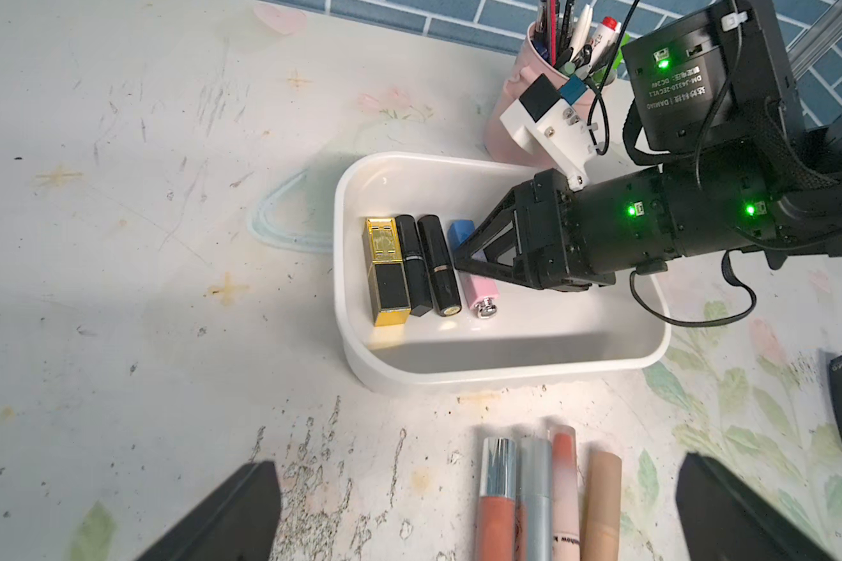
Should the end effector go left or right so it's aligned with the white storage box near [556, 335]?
Pretty sure it's right.
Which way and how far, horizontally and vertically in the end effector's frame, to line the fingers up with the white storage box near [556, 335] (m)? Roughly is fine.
Shift 0.07 meters right and 0.15 meters down.
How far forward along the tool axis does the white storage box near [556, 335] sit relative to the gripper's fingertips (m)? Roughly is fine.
About 0.22 meters, forward only.
